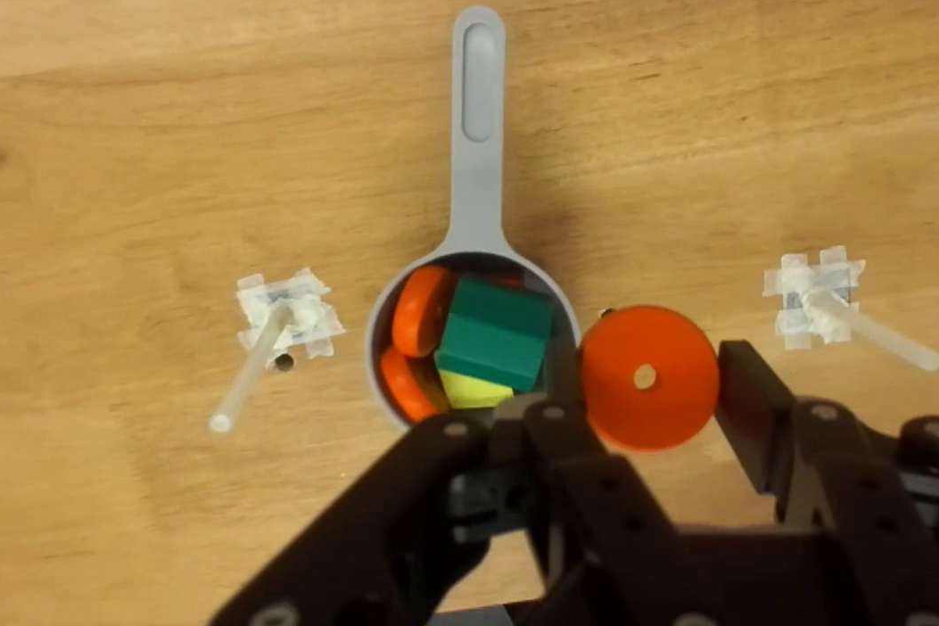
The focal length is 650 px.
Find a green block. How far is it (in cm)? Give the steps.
Location: (496, 332)
Edges: (482, 380), (508, 288)
Span in the image = √((508 - 482)² + (380 - 288)²) = 96 px
Actual span ≈ 3.7 cm
Distance from the camera = focal length · actual span / span in the image = 650 · 3.7 / 96 = 25.1 cm
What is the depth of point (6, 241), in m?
0.299
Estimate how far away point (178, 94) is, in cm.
28.6
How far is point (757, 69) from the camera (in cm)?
29.1
